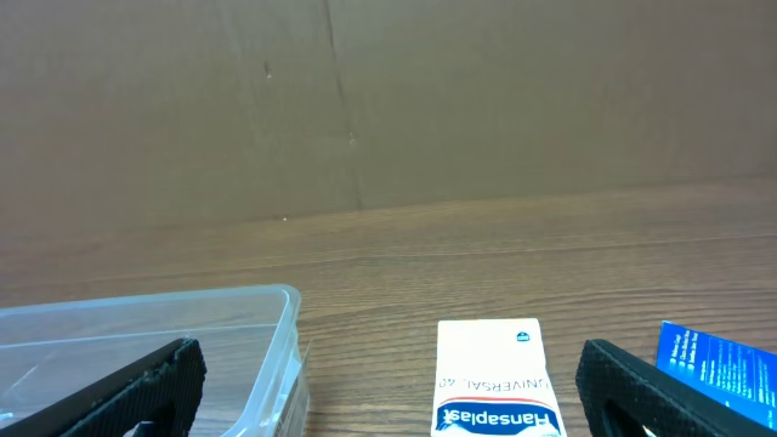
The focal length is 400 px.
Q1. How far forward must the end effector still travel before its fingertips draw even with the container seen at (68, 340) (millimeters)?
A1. 168 millimeters more.

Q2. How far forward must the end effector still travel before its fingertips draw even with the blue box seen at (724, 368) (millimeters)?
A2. 125 millimeters more.

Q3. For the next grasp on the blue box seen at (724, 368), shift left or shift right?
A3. For the blue box seen at (724, 368), it's right.

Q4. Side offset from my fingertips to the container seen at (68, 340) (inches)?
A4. 10.0 inches to the left, more or less.

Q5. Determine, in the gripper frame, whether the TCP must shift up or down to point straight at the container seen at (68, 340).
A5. Move the gripper down.

